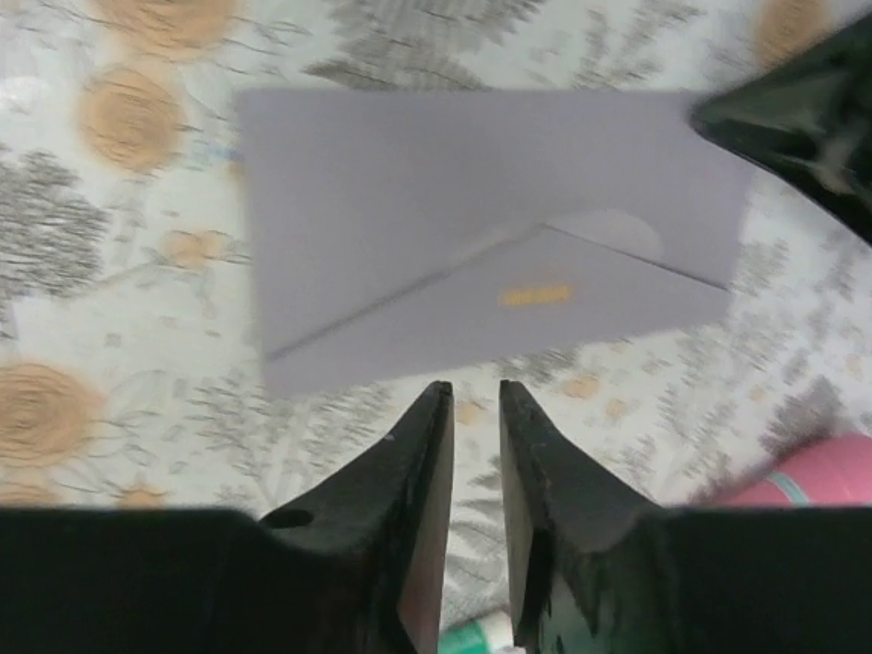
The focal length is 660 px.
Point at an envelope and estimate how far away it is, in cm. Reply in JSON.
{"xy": [488, 223], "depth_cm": 25.7}
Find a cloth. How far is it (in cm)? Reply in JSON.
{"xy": [43, 371], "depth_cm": 21.6}
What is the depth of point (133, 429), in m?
0.236
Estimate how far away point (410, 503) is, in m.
0.081
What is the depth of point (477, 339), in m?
0.277
